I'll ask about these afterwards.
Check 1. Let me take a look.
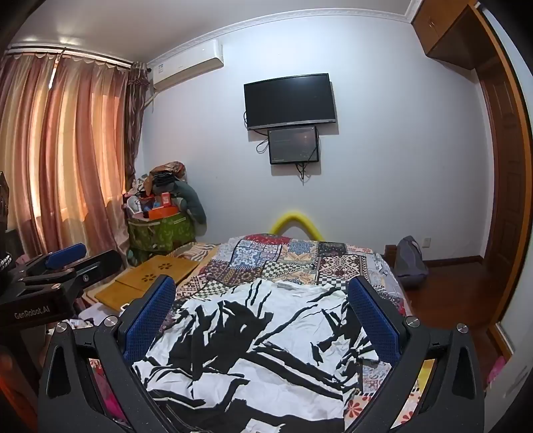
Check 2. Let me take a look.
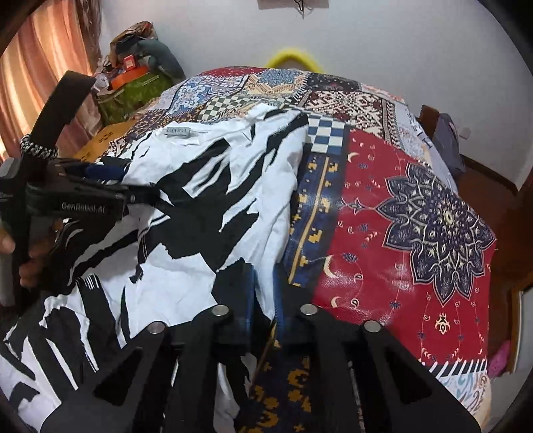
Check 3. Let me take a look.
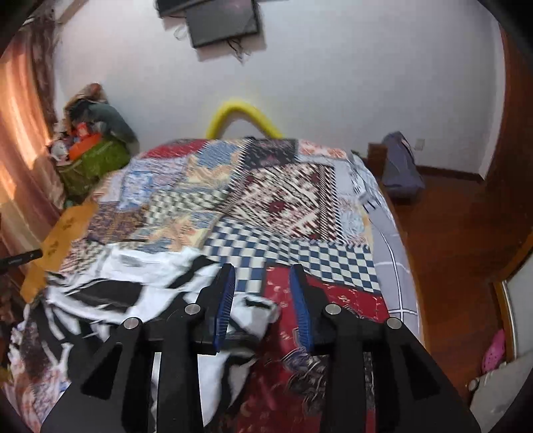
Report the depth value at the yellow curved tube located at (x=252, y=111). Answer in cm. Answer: 112
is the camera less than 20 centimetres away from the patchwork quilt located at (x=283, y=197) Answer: no
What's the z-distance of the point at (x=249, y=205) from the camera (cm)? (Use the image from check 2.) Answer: 14
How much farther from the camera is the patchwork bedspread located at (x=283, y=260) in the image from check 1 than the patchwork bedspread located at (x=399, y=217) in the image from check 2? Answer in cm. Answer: 78
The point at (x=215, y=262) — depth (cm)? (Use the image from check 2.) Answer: 12
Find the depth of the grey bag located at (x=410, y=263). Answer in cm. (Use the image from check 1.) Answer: 122
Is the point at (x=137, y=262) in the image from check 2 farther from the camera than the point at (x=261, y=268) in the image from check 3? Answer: no
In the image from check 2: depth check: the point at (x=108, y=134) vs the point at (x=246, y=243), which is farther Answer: point at (x=108, y=134)
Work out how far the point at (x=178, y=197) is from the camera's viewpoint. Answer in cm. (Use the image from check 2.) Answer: 16
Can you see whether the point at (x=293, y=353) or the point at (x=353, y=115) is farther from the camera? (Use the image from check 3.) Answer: point at (x=353, y=115)
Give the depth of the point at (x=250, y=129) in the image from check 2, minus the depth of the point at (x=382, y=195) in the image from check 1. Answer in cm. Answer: -129
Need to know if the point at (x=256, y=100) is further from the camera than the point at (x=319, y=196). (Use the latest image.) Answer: yes
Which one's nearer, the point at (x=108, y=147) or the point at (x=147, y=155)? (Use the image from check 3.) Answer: point at (x=147, y=155)
